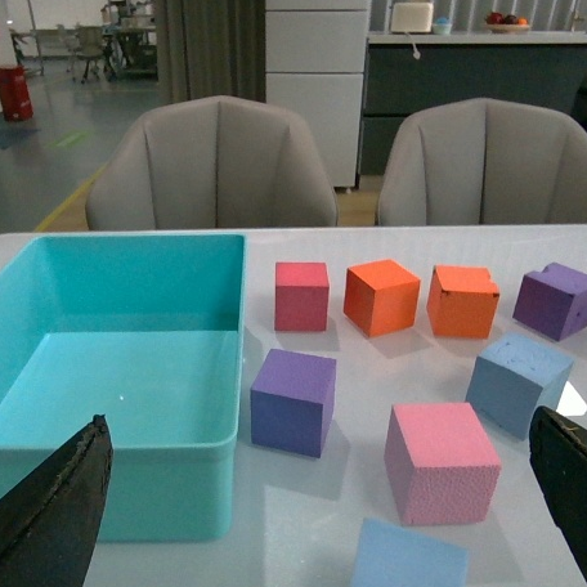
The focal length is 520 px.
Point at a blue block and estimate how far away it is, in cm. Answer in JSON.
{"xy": [404, 567], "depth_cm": 27.5}
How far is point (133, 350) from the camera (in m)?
0.557
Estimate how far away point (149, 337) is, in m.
0.576
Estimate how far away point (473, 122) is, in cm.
102.5
